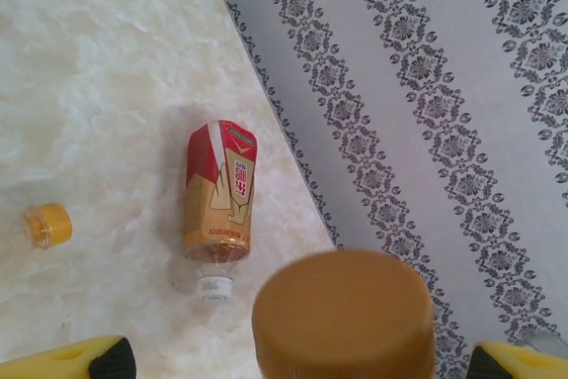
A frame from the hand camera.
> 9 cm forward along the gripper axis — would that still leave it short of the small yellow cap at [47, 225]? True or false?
True.
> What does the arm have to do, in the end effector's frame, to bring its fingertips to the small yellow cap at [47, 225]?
Left 172 mm, down 49 mm, forward 162 mm.
